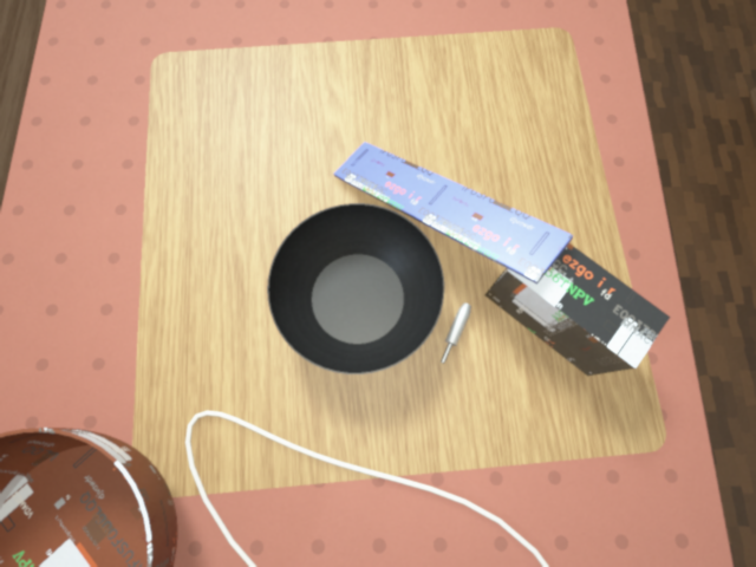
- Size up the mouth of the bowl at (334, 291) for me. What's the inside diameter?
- 5.3 inches
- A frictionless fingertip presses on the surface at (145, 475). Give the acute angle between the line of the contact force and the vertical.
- 86 deg
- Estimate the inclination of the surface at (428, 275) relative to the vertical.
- 31 deg
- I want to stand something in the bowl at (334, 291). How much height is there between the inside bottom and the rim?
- 1.7 inches
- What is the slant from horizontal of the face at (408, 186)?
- 23 deg
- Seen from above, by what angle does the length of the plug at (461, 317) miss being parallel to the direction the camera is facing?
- 23 deg
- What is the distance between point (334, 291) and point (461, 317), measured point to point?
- 4.3 inches
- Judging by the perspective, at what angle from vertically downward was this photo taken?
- 15 deg
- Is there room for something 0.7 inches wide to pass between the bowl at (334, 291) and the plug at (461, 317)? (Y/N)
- Y
